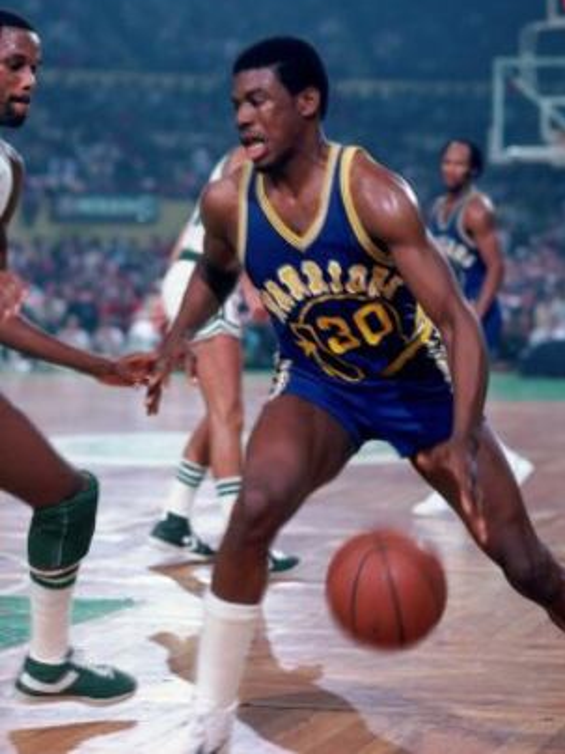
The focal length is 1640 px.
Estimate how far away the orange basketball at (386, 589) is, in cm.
409.0
